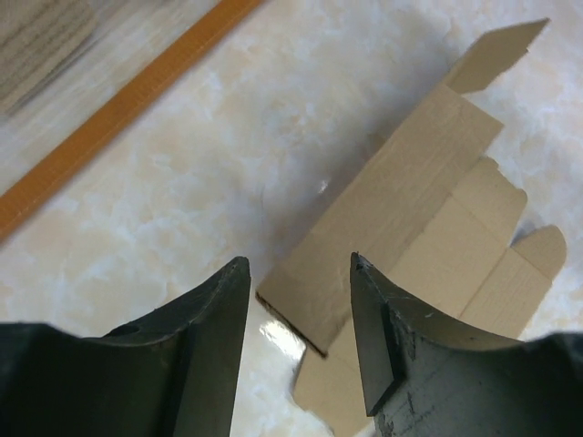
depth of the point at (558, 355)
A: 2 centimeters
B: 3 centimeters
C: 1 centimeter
B
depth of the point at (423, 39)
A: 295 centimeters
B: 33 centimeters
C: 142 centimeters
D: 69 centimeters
B
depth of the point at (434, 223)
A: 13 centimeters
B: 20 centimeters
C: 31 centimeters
C
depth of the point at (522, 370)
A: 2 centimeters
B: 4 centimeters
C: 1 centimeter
B
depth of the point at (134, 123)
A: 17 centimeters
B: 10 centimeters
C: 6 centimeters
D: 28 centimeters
D
